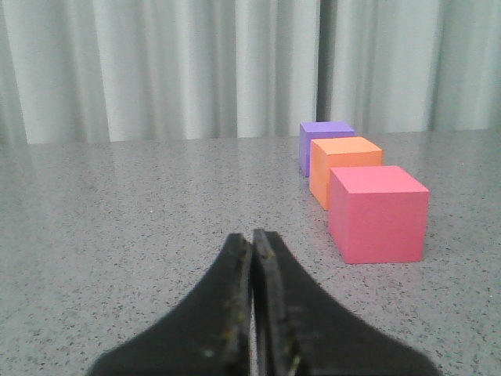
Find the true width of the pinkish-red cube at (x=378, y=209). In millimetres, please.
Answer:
about 80 millimetres
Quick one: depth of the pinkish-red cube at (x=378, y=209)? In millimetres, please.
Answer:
about 288 millimetres
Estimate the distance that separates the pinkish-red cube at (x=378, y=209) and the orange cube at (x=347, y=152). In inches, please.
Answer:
about 4.2 inches
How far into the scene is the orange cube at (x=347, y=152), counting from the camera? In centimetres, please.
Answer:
about 38.3 centimetres
